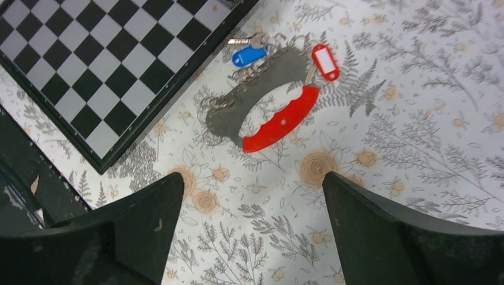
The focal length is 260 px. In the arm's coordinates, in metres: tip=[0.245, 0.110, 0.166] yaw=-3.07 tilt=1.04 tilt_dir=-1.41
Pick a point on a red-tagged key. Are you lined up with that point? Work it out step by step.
Red-tagged key: pixel (324, 60)
Where the gripper would land if lowered vertically: (276, 182)
Offset right in the image ≈ 0.063 m
Offset up in the image ≈ 0.147 m
Image right, in the arm's axes = (cos(yaw), sin(yaw)) = (cos(-3.07), sin(-3.07)) = (-0.997, -0.072)
Image up, in the arm's axes = (-sin(yaw), cos(yaw)) = (0.072, -0.997)
Move = offset right · image right + offset up · image up = 0.063 · (-0.997, -0.072) + 0.147 · (0.072, -0.997) = (-0.052, -0.151) m
Target = tip + move = (0.245, 0.110) + (-0.052, -0.151) = (0.193, -0.041) m
Length of the move = √((-0.052)² + (-0.151)²) = 0.160 m
Lined up (within 0.02 m)? 0.160 ≥ 0.02, so no
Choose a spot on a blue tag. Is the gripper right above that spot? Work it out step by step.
Blue tag: pixel (247, 56)
Where the gripper would land if lowered vertically: (276, 182)
Offset right in the image ≈ -0.034 m
Offset up in the image ≈ 0.162 m
Image right, in the arm's axes = (cos(yaw), sin(yaw)) = (cos(-3.07), sin(-3.07)) = (-0.997, -0.072)
Image up, in the arm's axes = (-sin(yaw), cos(yaw)) = (0.072, -0.997)
Move = offset right · image right + offset up · image up = -0.034 · (-0.997, -0.072) + 0.162 · (0.072, -0.997) = (0.046, -0.159) m
Target = tip + move = (0.245, 0.110) + (0.046, -0.159) = (0.291, -0.049) m
Length of the move = √(0.046² + (-0.159)²) = 0.166 m
Lined up (within 0.02 m)? 0.166 ≥ 0.02, so no
